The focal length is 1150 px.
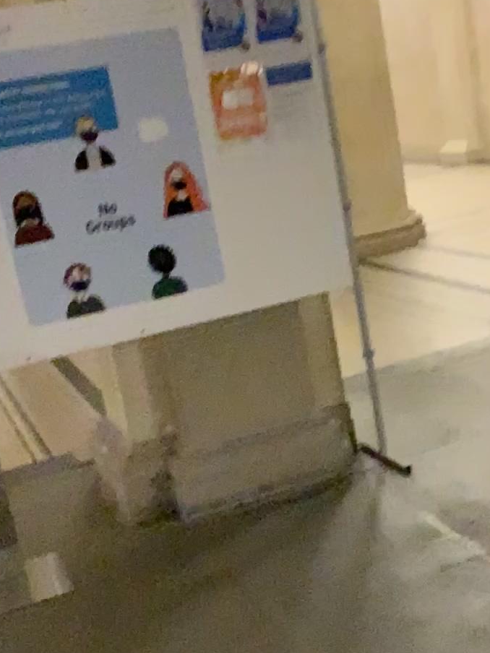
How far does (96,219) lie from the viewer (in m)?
4.13

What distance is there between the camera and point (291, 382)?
179 inches

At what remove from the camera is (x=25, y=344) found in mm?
4089

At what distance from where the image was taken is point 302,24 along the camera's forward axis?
169 inches

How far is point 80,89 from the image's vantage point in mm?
4042

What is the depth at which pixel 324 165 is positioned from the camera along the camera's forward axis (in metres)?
4.42

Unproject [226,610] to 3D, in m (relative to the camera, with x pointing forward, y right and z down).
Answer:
(3.59, -0.06, 0.89)

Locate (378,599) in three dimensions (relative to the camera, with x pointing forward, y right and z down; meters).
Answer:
(3.46, 0.41, 0.83)

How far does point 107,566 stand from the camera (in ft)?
13.5

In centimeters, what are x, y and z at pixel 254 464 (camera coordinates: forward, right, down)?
(450, 3, 54)

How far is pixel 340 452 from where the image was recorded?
463 centimetres

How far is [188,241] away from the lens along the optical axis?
4.27 m
